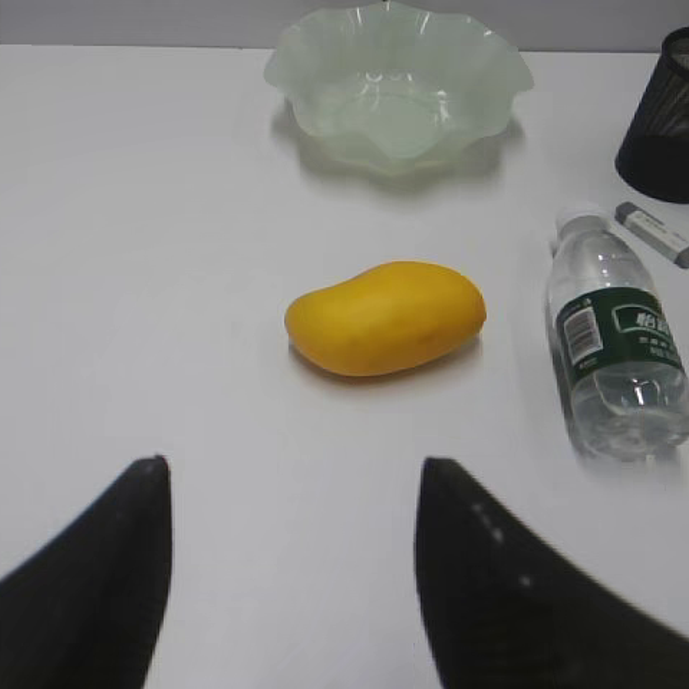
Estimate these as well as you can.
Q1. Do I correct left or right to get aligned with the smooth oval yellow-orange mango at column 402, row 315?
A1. right

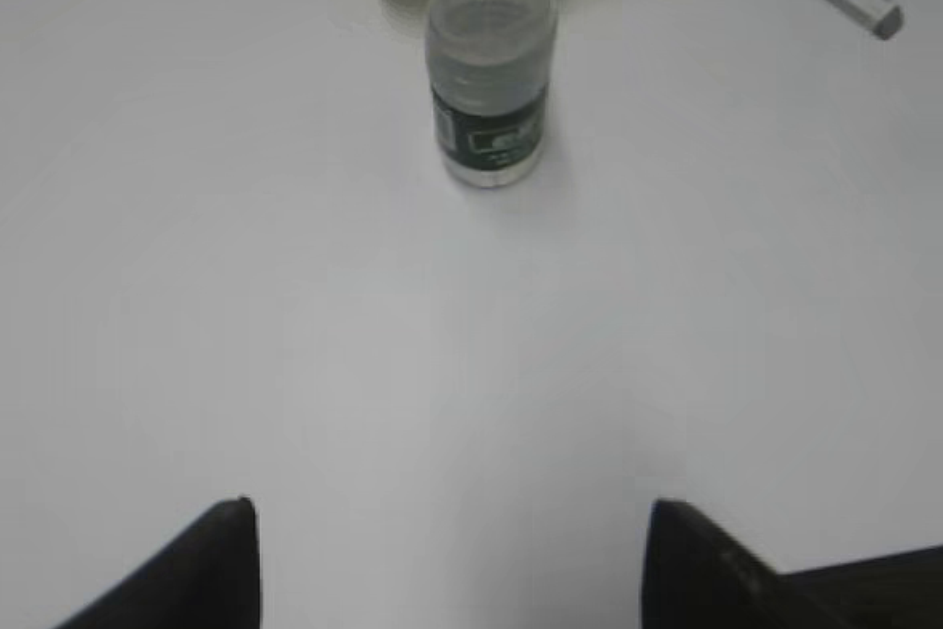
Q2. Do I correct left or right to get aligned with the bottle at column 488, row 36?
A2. right

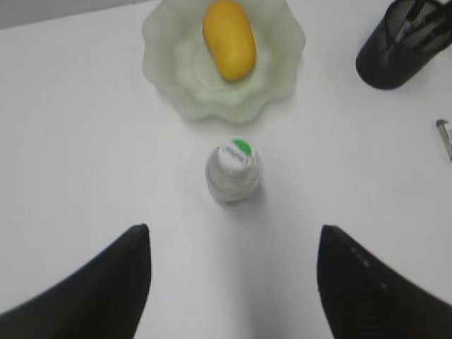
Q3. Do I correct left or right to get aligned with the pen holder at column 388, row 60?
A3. right

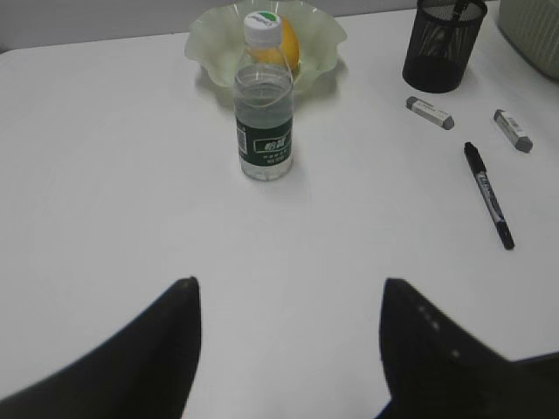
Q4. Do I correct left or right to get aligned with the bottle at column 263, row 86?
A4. left

